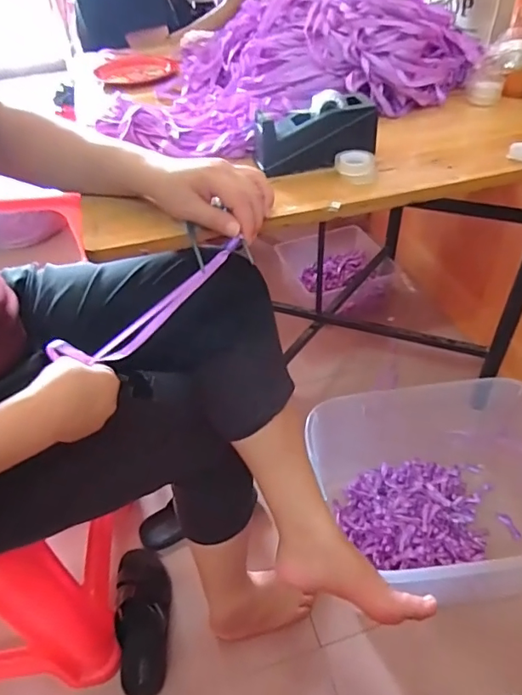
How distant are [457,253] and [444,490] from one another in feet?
2.214

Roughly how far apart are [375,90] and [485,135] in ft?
0.549

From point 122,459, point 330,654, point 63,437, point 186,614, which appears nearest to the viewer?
point 63,437

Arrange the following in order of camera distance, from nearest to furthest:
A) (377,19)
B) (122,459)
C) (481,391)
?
(122,459), (377,19), (481,391)

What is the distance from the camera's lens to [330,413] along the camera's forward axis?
123.7 cm

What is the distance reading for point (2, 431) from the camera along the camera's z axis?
440 millimetres

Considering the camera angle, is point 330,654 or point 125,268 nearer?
point 125,268

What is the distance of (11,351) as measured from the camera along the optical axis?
1.795ft

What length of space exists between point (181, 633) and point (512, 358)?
0.950 meters

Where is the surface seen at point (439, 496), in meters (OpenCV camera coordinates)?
(0.373, 0.311, 1.022)

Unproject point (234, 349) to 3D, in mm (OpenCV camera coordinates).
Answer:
(-36, 3, 667)

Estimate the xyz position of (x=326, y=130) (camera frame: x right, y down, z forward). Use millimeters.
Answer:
(79, -264, 597)

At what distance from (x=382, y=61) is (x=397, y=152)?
0.157 m

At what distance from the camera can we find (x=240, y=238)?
50.8cm

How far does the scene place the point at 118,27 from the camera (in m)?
1.117

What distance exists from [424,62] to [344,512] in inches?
32.60

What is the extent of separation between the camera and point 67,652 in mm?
797

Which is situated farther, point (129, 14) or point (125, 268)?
point (129, 14)

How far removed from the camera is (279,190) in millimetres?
591

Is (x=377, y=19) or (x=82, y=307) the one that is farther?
(x=377, y=19)

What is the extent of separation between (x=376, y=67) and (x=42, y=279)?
1.791ft

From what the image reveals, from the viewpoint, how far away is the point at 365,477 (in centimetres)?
106.9

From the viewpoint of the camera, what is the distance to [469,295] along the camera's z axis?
1.352m
